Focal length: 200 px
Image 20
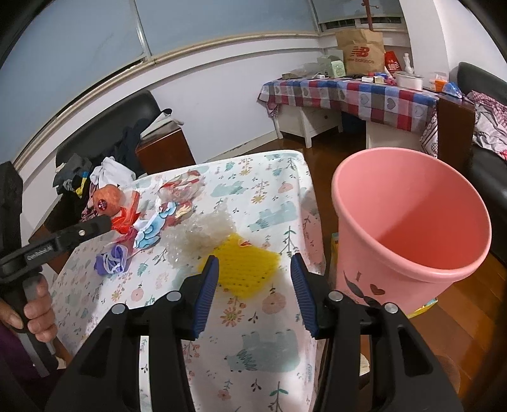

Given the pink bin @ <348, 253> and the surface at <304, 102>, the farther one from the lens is the surface at <304, 102>.
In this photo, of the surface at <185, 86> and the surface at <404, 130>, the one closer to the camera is the surface at <404, 130>.
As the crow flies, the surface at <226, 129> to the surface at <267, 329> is 60.2 inches.
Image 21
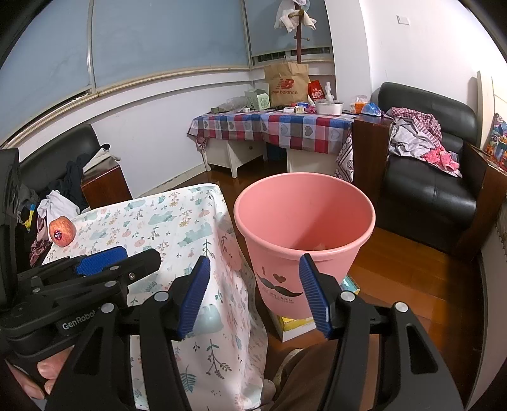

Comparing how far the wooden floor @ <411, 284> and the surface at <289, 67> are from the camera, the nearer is the wooden floor @ <411, 284>.
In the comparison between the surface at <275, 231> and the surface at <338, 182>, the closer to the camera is the surface at <338, 182>.
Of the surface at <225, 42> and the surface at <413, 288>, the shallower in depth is the surface at <413, 288>.
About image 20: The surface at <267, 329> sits 5.6 inches from the camera.
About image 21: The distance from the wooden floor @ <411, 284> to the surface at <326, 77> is 64.9 inches.
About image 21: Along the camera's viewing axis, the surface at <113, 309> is 2.4 inches out.
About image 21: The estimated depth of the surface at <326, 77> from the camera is 52.3 inches.
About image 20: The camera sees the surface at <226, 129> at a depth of 57.5 inches.
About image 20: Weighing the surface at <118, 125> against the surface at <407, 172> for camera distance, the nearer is the surface at <407, 172>.
